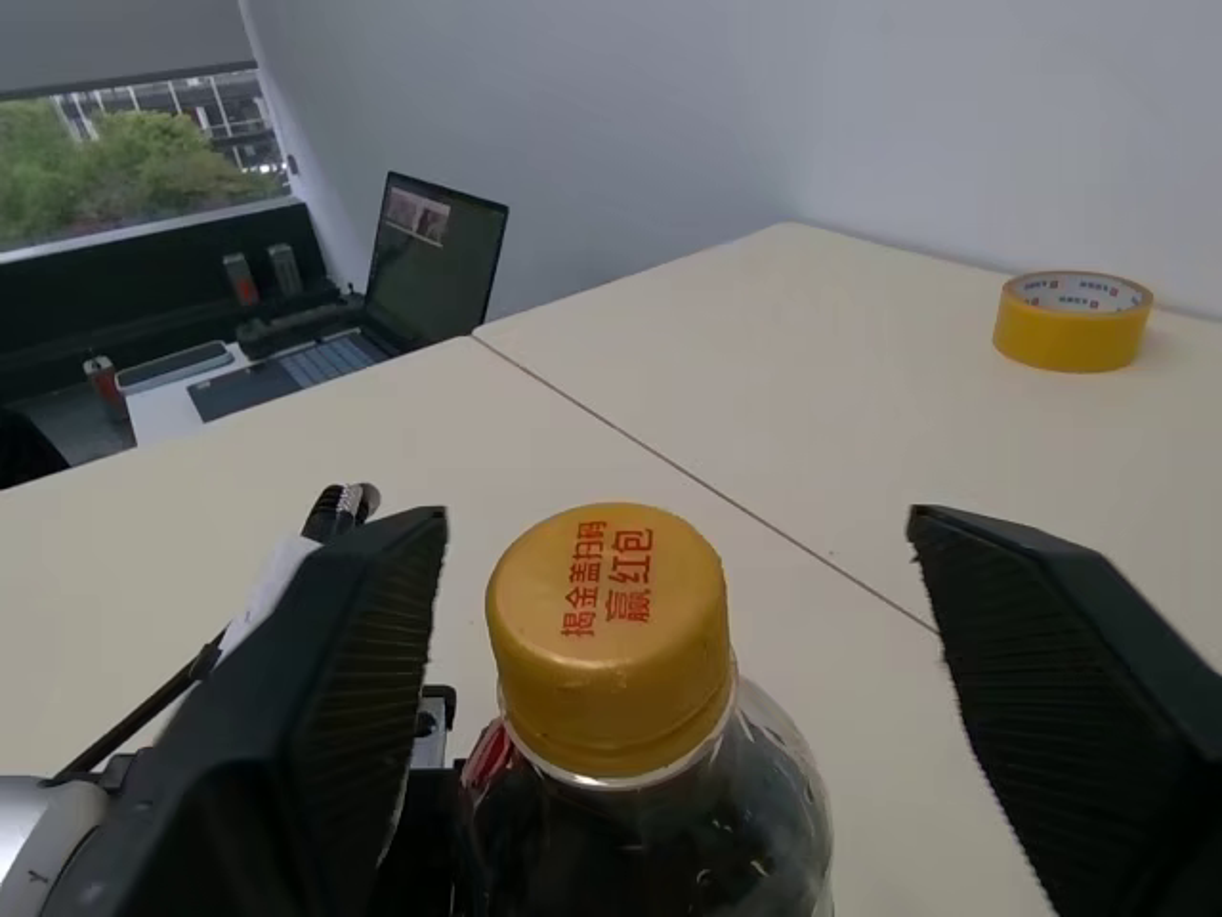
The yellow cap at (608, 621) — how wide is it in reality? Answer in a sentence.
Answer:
The yellow cap at (608, 621) measures 1.1 inches across.
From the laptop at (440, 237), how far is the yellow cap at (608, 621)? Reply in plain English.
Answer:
Straight-line distance, the laptop at (440, 237) to the yellow cap at (608, 621): 37.3 inches.
